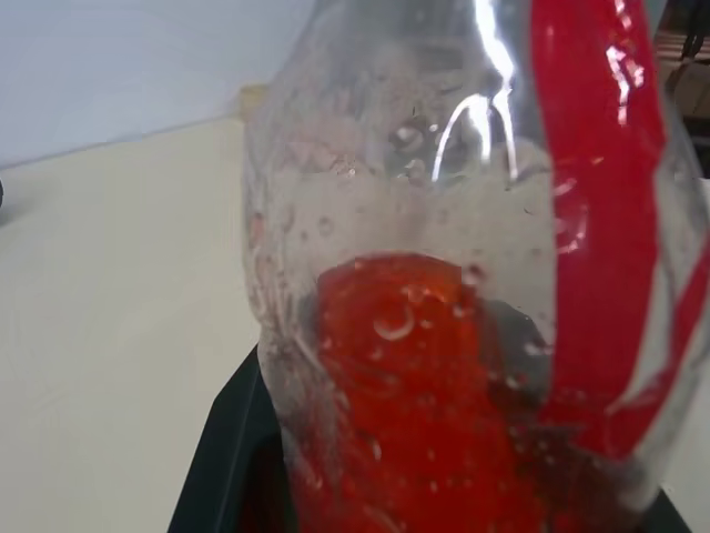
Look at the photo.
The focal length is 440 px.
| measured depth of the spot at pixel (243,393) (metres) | 0.069 |
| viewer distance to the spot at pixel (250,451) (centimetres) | 6.1 |
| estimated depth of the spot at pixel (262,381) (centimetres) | 6.6 |
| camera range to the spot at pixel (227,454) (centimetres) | 6.1 |
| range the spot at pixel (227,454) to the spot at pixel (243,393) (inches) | 0.4 |
